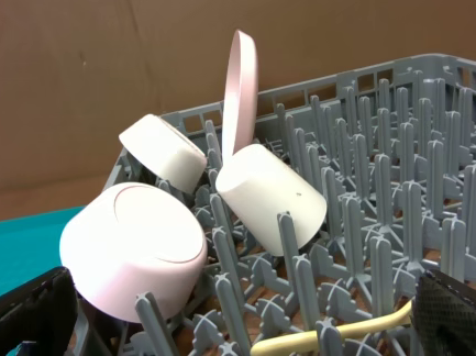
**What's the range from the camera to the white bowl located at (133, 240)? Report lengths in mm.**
251 mm

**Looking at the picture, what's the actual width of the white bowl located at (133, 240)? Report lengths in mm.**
105 mm

